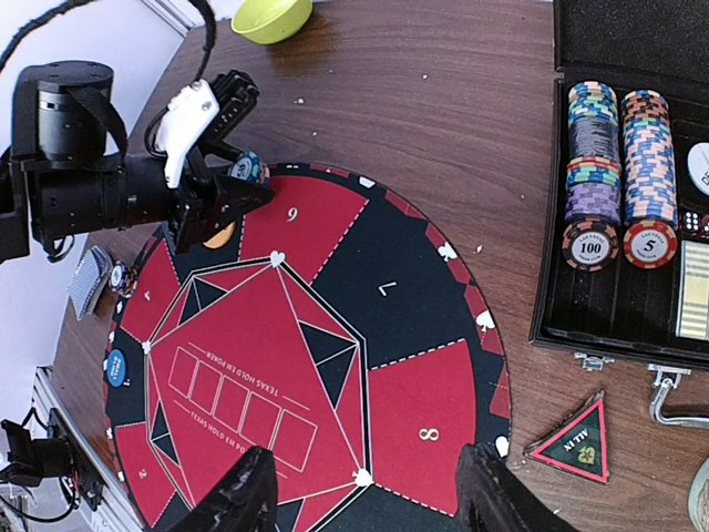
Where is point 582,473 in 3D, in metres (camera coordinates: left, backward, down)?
(-0.149, -0.194, 0.141)

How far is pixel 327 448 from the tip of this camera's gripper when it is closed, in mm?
208

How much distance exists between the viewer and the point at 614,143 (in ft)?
0.685

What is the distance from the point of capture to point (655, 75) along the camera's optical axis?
0.202 metres

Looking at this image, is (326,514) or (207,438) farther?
(207,438)

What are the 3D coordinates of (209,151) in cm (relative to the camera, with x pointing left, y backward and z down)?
(13.3, -30.6, -9.8)

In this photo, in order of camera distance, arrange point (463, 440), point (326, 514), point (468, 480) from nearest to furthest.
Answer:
point (468, 480) < point (463, 440) < point (326, 514)

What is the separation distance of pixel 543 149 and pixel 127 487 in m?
0.585

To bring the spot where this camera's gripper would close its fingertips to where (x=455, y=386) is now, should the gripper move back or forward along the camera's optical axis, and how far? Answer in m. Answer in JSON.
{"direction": "forward", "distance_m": 0.159}

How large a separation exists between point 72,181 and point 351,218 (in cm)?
22.4

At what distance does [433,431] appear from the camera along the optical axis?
0.249 m

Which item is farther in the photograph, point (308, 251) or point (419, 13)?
point (419, 13)

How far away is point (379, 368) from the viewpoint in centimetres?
27.7

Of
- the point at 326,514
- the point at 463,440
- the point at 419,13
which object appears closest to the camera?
the point at 463,440

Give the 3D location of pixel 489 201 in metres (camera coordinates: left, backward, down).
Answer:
(-0.100, -0.277, -0.047)

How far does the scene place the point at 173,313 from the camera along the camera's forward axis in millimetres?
378

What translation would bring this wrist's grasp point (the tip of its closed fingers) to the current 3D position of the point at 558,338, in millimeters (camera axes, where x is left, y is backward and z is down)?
(-120, -113, -8)

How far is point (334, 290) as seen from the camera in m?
0.307

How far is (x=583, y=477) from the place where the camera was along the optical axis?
7.73 inches

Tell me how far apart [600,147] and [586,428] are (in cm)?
18.7

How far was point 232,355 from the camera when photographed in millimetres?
333

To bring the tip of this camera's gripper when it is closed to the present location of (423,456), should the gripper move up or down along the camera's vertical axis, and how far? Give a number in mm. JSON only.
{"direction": "down", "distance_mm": 86}

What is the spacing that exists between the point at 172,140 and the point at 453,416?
0.285 meters

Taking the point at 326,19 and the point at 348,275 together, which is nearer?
the point at 348,275

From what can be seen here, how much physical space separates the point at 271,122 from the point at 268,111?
20 millimetres

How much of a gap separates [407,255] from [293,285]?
0.340 feet

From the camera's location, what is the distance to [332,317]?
302mm
